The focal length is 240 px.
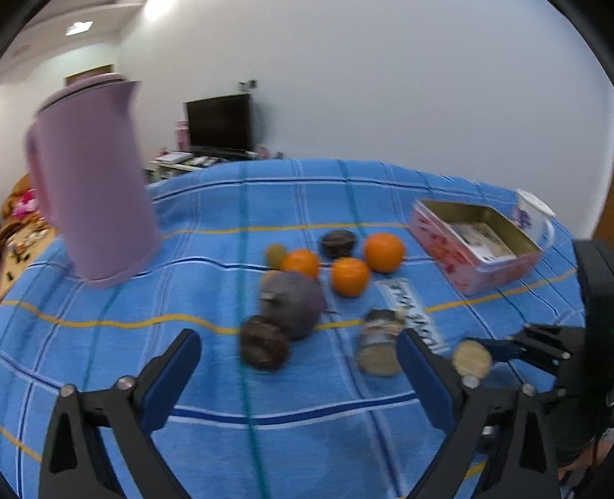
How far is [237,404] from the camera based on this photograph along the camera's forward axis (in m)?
0.129

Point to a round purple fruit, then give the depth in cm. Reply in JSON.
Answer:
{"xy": [293, 303], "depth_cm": 15.9}

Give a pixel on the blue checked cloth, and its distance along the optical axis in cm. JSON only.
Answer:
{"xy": [305, 447], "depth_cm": 11.0}

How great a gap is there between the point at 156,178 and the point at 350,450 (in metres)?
2.711

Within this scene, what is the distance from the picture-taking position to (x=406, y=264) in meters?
0.271

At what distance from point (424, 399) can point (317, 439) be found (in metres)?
0.083

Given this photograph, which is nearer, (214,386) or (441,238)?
(214,386)

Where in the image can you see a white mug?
[532, 215]

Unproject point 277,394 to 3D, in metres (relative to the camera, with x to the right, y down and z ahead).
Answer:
(-0.019, 0.097, 0.139)

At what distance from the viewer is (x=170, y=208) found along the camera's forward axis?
1.038 feet

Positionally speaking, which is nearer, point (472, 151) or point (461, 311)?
point (461, 311)

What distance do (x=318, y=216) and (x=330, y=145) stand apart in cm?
126.2

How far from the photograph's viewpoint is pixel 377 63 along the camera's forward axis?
1.006 meters

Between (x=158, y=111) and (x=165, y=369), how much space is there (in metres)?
3.145

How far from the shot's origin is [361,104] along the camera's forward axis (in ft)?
3.906

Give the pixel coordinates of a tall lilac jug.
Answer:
(94, 182)

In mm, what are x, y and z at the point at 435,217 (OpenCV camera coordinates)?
(162, -43, 273)

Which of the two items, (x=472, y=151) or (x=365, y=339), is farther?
(x=472, y=151)

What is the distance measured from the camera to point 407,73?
95.9 cm

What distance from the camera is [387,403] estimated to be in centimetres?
13.5

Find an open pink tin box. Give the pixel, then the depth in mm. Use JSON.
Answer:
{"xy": [477, 245], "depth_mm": 316}

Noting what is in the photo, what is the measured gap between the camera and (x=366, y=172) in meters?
0.372
